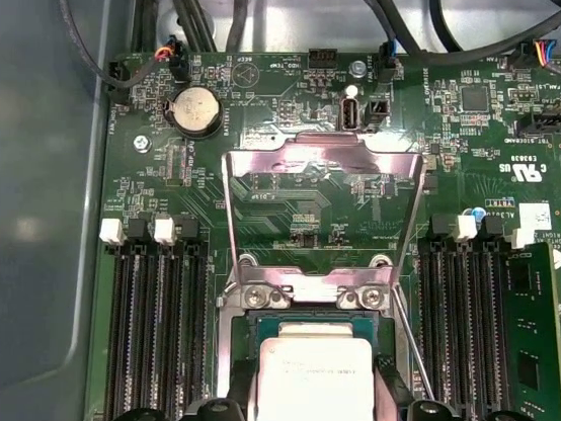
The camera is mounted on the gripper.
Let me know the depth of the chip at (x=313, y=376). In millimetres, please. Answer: Roughly 150 millimetres.
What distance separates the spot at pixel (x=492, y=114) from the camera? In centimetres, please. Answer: About 17.5 centimetres.
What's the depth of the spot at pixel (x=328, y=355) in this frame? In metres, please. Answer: I'd estimate 0.152 metres.
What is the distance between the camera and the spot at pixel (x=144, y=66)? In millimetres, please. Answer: Somewhere near 165 millimetres.
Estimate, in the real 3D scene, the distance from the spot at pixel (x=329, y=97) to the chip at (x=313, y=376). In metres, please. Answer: It's about 0.117 metres.
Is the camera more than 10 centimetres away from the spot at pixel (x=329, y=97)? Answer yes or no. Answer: Yes.
